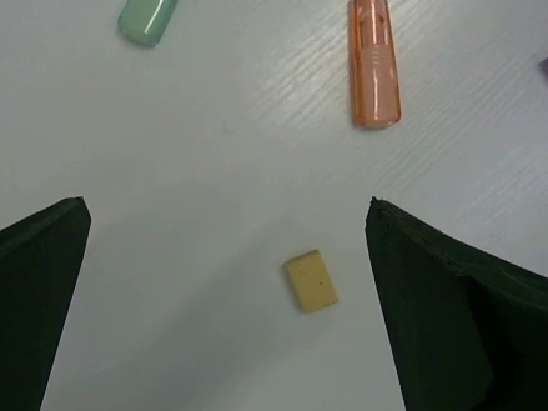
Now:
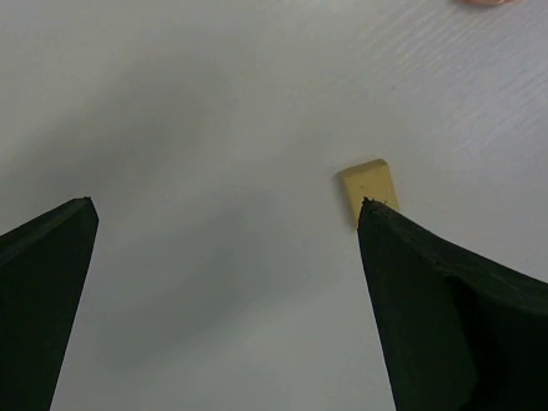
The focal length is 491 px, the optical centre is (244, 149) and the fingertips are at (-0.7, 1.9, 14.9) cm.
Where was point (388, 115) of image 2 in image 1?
[317, 214]
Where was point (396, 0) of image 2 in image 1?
[311, 129]
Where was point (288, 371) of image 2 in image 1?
out of view
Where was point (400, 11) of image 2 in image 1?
[315, 136]
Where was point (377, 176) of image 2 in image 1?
[312, 262]
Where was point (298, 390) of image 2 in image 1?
out of view
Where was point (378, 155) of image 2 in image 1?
[314, 247]
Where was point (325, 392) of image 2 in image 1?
out of view
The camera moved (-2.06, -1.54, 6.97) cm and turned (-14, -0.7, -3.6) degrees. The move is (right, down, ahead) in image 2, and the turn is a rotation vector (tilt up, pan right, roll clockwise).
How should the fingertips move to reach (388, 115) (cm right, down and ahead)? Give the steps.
Same point in image 1: (317, 214)
Lens distortion: small
Without the rotation = (317, 214) rotated by (14, 0.7, 3.6) degrees = (322, 98)
Disparity in x = 322 - 388 = -66 px
Pixels from centre = 322 - 244 = 78 px
Depth = (focal length * move right - pixels from centre * move ahead) / disparity = (491 * (-2.06) - 78 * 6.97) / (-66) = (-1011.46 - 543.66) / (-66) = -1555.12 / (-66) = 23.6 cm
Right of the camera = (x - centre x) * depth / focal length = (388 - 244) * 23.6 / 491 = 6.9 cm
Down from the camera = (y - centre y) * depth / focal length = (115 - 149) * 23.6 / 491 = -1.6 cm
Offset = (right, down, depth) - fingertips = (6.9, -1.6, 23.6) - (-0.7, 1.9, 14.9) = (7.6, -3.5, 8.7) cm
Between the fingers? no
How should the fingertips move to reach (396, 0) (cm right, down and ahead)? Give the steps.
Same point in image 1: (311, 129)
Lens distortion: small
Without the rotation = (311, 129) rotated by (14, 0.7, 3.6) degrees = (325, 10)
Disparity in x = 325 - 396 = -71 px
Pixels from centre = 325 - 244 = 81 px
Depth = (focal length * move right - pixels from centre * move ahead) / disparity = (491 * (-2.06) - 81 * 6.97) / (-71) = (-1011.46 - 564.57) / (-71) = -1576.03 / (-71) = 22.2 cm
Right of the camera = (x - centre x) * depth / focal length = (396 - 244) * 22.2 / 491 = 6.9 cm
Down from the camera = (y - centre y) * depth / focal length = (0 - 149) * 22.2 / 491 = -6.7 cm
Offset = (right, down, depth) - fingertips = (6.9, -6.7, 22.2) - (-0.7, 1.9, 14.9) = (7.6, -8.6, 7.3) cm
Between the fingers? no
